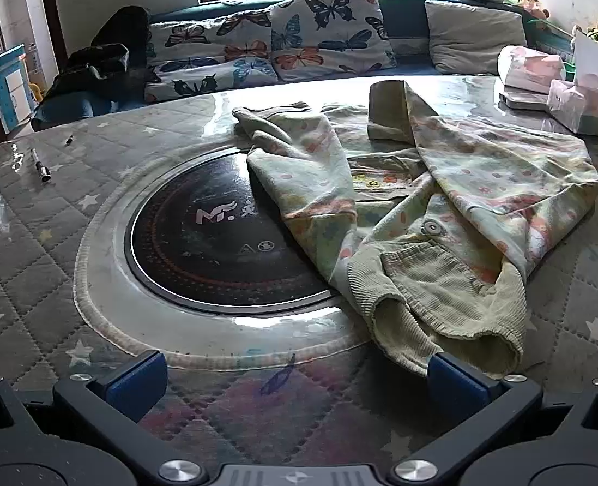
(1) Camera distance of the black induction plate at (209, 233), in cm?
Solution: about 31.9 centimeters
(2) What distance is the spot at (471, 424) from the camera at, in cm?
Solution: about 7.2 centimeters
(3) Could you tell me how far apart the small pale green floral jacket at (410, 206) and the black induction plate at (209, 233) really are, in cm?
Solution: about 15.9 centimeters
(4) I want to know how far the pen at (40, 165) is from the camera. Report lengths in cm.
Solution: about 43.2 centimeters
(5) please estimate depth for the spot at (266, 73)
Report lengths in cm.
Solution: about 165.2 centimeters
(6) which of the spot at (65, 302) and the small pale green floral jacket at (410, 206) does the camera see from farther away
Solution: the small pale green floral jacket at (410, 206)
